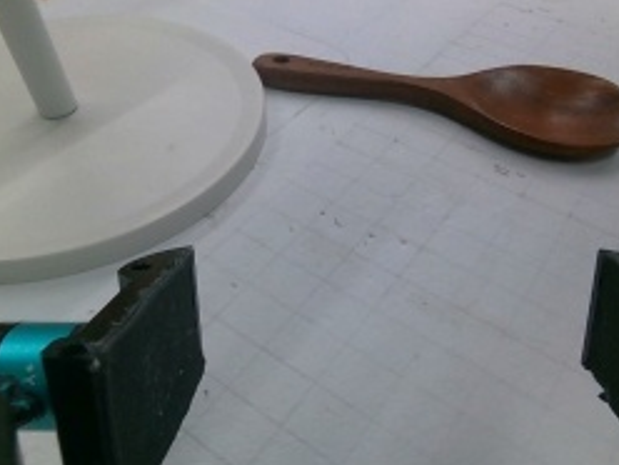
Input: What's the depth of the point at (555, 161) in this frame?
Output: 27.5 centimetres
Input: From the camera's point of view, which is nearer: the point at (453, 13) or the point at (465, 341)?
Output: the point at (465, 341)
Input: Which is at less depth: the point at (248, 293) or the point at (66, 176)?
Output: the point at (248, 293)
